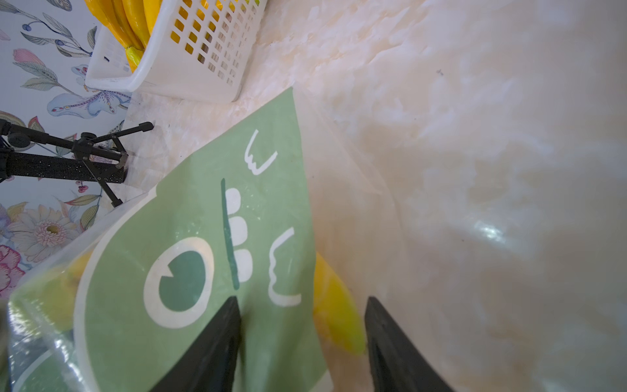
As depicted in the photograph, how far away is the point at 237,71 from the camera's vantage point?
255 mm

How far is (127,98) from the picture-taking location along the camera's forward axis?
61.5 centimetres

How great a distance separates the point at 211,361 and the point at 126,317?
0.071m

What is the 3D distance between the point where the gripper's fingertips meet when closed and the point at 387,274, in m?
0.065

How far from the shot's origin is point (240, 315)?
3.66 inches

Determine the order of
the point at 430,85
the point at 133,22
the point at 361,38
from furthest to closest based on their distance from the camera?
the point at 133,22 > the point at 361,38 > the point at 430,85

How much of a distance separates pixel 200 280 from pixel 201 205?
0.037 m

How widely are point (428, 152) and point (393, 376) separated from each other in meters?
0.112

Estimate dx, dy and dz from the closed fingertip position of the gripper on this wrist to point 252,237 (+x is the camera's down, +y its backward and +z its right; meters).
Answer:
(-0.029, -0.006, -0.025)

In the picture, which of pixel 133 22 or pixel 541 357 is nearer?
pixel 541 357

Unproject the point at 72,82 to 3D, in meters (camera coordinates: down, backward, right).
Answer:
(-0.238, -0.534, -0.570)

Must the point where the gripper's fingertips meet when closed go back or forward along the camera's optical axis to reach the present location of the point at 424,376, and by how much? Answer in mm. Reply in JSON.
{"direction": "back", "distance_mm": 37}

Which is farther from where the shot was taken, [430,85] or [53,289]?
[430,85]

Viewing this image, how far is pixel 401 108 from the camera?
0.494 ft

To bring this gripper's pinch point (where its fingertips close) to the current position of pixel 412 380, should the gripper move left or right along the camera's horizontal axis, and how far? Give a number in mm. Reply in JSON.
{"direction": "right", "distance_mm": 27}

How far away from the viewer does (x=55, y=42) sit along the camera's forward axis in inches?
19.78

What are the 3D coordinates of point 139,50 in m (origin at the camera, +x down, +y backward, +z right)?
(-0.196, -0.336, -0.256)

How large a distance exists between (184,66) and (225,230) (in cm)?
17.1

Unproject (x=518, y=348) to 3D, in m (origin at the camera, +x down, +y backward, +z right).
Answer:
(0.068, -0.099, 0.096)

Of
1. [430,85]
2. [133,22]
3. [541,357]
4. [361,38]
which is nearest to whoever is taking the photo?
[541,357]

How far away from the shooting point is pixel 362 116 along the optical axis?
0.167 metres

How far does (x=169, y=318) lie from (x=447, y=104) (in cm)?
18.8

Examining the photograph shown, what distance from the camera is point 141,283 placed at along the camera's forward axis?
11.3cm

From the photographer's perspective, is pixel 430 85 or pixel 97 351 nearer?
pixel 97 351

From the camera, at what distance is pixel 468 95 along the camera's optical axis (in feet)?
0.423

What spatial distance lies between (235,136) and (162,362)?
109 millimetres

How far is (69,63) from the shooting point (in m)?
0.525
